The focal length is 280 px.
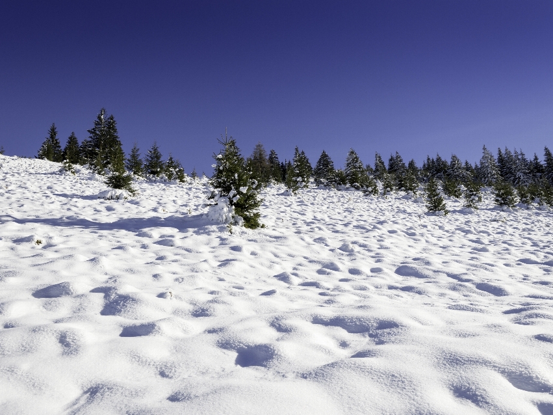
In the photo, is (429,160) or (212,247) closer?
(212,247)

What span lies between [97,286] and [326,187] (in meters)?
25.7

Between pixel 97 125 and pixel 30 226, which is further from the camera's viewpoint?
pixel 97 125

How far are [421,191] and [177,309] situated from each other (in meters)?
30.0

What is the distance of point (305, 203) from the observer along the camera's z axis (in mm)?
15306

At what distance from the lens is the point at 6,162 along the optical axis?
20352 mm

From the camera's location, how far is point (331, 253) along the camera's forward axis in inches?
237

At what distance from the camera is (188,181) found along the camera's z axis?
67.6 feet

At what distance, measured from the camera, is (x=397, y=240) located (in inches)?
295

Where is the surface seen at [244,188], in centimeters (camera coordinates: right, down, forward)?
(-88, -53, 774)

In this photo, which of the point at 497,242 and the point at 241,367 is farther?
the point at 497,242

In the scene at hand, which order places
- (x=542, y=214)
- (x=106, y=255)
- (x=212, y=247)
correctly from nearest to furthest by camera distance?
(x=106, y=255) → (x=212, y=247) → (x=542, y=214)

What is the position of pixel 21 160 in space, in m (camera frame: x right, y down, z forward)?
(-20.99, -3.83, 22.84)

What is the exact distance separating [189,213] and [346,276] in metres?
6.08

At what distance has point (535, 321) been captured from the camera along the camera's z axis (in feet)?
8.24

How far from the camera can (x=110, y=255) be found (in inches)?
182

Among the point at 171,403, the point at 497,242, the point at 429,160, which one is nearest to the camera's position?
the point at 171,403

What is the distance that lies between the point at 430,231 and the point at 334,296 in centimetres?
726

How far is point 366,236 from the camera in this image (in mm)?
7810

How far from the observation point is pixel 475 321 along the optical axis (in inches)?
101

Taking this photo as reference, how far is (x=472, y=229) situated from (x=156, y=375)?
11.1 m

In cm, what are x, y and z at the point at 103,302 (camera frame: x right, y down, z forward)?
(-176, 96, 283)

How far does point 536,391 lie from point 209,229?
6.31 metres
